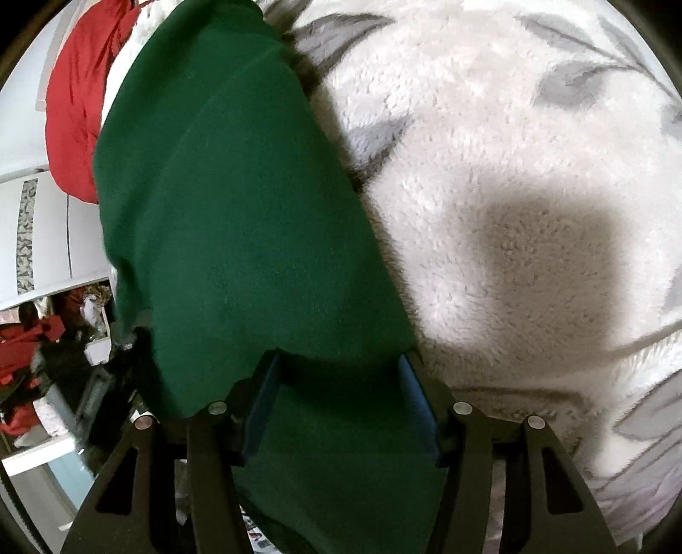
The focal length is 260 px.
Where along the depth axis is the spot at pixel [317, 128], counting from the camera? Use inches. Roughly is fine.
5

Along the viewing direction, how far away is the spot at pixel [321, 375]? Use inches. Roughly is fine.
5

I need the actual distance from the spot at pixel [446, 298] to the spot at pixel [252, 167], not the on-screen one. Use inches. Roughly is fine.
5

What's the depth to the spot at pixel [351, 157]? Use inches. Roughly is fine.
5

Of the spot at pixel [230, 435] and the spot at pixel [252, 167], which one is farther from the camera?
spot at pixel [252, 167]

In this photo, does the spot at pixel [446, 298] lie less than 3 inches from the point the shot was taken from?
No

